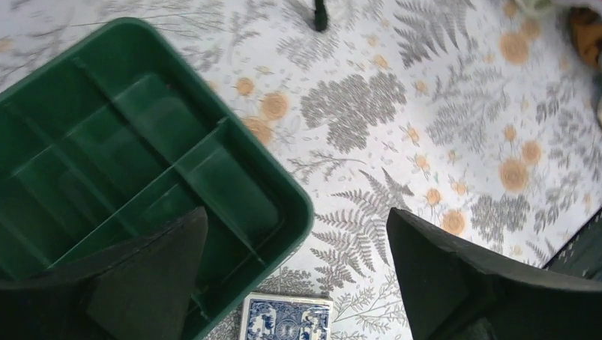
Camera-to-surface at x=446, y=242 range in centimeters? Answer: 9.9 cm
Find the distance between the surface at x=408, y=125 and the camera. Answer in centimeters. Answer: 38.6 cm
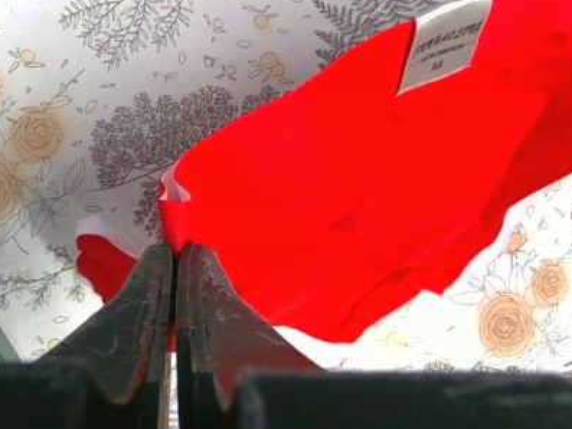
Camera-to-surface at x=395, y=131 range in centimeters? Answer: 24.3 cm
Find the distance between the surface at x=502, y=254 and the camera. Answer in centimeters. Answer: 41.7 cm
